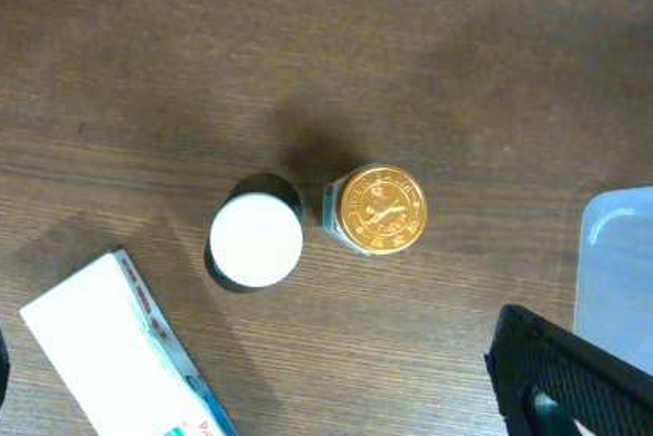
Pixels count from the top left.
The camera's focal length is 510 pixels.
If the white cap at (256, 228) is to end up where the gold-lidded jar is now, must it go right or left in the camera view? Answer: right
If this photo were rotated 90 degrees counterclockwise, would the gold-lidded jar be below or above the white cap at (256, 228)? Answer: above
